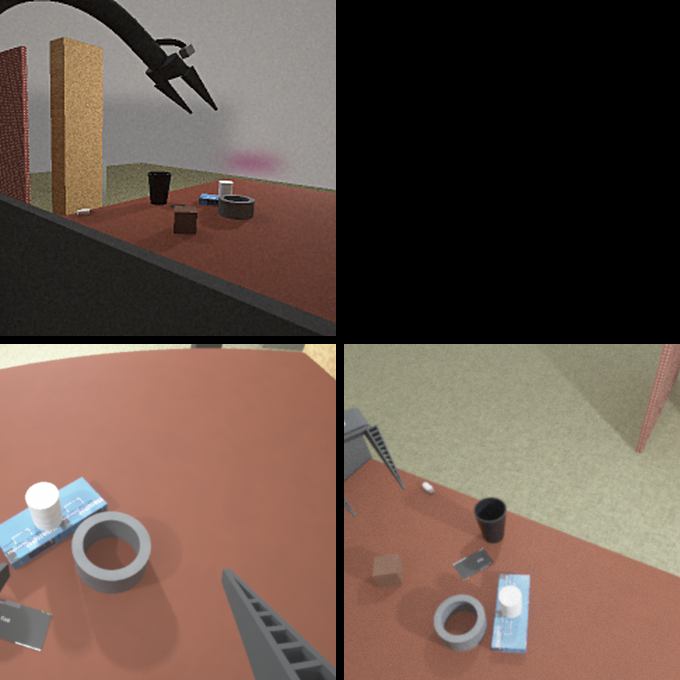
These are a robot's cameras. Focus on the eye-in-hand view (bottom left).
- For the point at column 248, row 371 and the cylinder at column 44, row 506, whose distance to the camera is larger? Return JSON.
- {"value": "point at column 248, row 371"}
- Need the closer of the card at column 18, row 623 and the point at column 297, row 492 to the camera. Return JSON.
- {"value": "card at column 18, row 623"}
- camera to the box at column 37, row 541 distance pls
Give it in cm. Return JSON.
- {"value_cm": 42.5}
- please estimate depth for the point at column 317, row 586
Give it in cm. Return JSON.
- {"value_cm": 47.7}
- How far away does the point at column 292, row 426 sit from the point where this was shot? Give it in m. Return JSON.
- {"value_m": 0.715}
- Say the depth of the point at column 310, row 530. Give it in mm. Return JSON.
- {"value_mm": 540}
